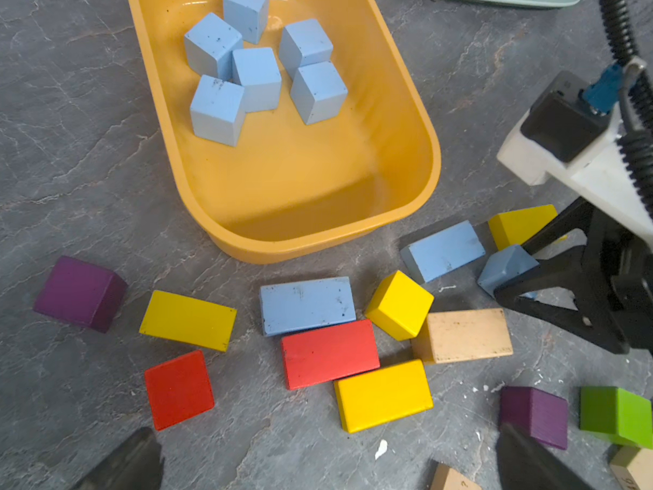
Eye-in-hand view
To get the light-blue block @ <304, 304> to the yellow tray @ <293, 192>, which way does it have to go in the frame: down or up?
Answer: Up
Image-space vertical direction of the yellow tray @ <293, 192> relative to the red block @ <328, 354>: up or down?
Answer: Up
